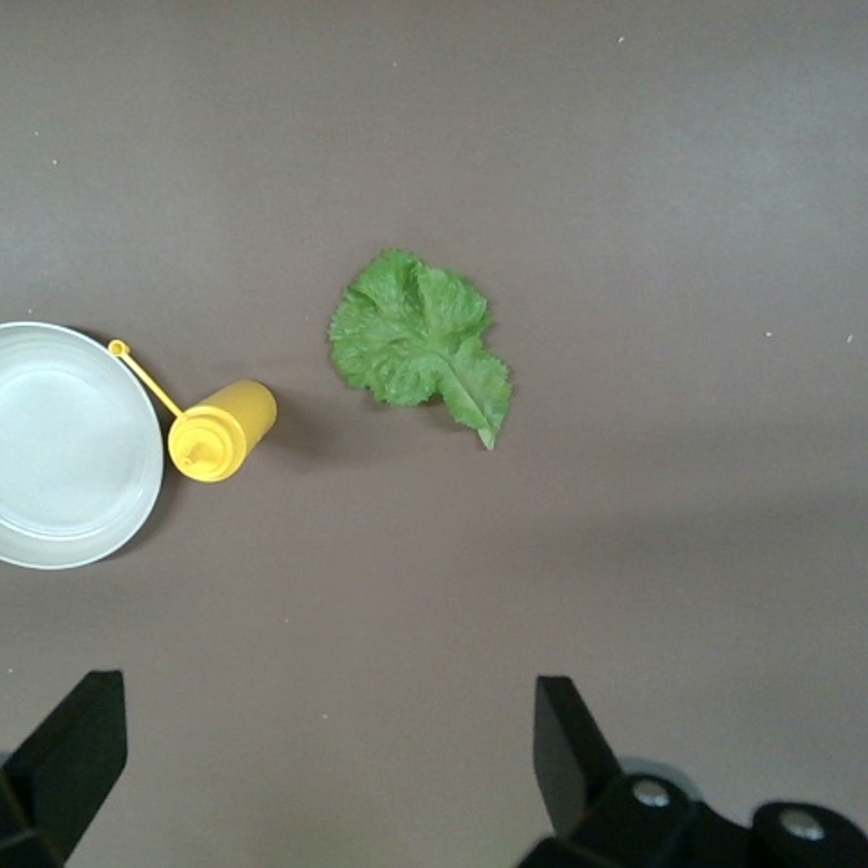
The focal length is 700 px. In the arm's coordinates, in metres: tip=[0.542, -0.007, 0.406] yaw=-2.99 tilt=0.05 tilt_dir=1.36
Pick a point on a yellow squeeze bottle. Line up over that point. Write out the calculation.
Yellow squeeze bottle: pixel (216, 433)
Spot straight below the gripper: (372, 431)
Offset right in the picture ≈ -0.089 m
Offset up in the picture ≈ 0.023 m
Picture right, in the arm's axes = (cos(yaw), sin(yaw)) = (cos(-2.99), sin(-2.99)) = (-0.989, -0.151)
Picture up, in the arm's axes = (-sin(yaw), cos(yaw)) = (0.151, -0.989)
Move = offset right · picture right + offset up · picture up = -0.089 · (-0.989, -0.151) + 0.023 · (0.151, -0.989) = (0.091, -0.009) m
Target = tip + move = (0.542, -0.007) + (0.091, -0.009) = (0.633, -0.016) m
Distance to move = √(0.091² + (-0.009)²) = 0.091 m
Lined up before moving (within 0.02 m)? 0.091 ≥ 0.02, so no
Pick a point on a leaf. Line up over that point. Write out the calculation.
Leaf: pixel (407, 324)
Spot straight below the gripper: (372, 431)
Offset right in the picture ≈ 0.028 m
Offset up in the picture ≈ 0.085 m
Picture right, in the arm's axes = (cos(yaw), sin(yaw)) = (cos(-2.99), sin(-2.99)) = (-0.989, -0.151)
Picture up, in the arm's axes = (-sin(yaw), cos(yaw)) = (0.151, -0.989)
Move = offset right · picture right + offset up · picture up = 0.028 · (-0.989, -0.151) + 0.085 · (0.151, -0.989) = (-0.015, -0.088) m
Target = tip + move = (0.542, -0.007) + (-0.015, -0.088) = (0.527, -0.095) m
Distance to move = √((-0.015)² + (-0.088)²) = 0.089 m
Lined up before moving (within 0.02 m)? 0.089 ≥ 0.02, so no
